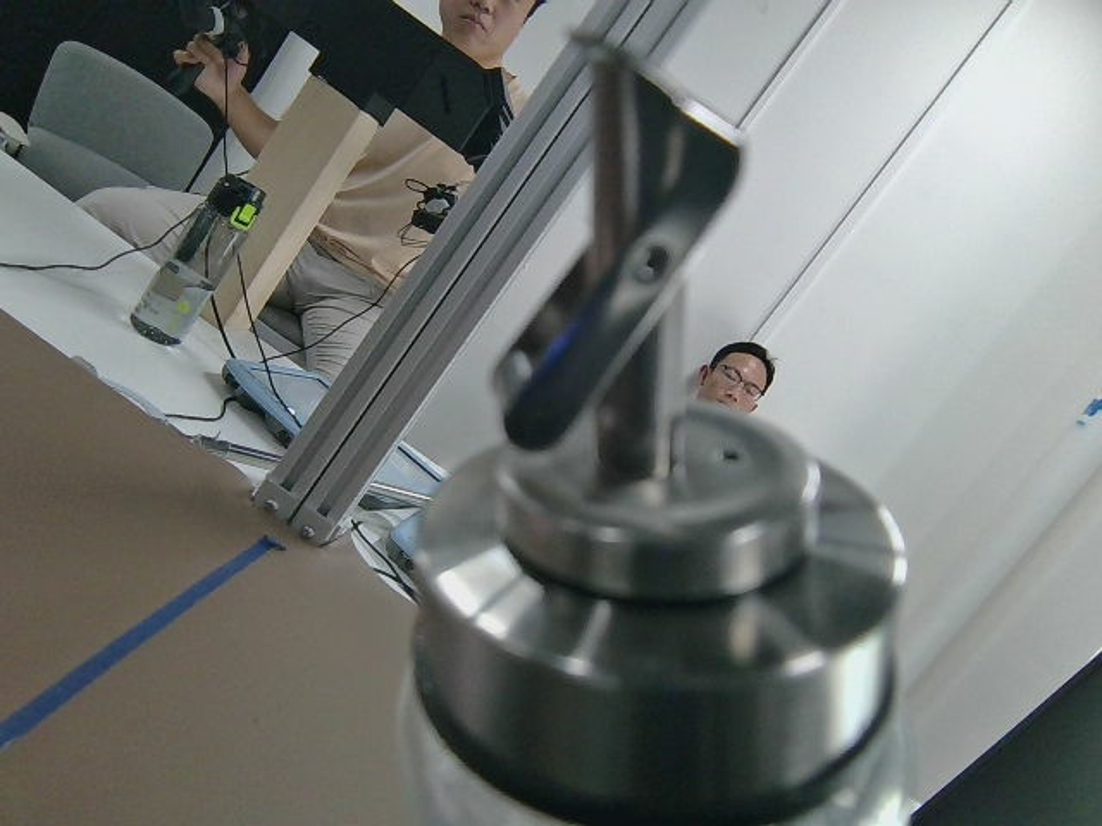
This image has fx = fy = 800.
What would a ruler say the bottle at (181, 288) is, lengthwise? 235 mm.
Estimate depth: the bottle at (181, 288). About 1013 mm.
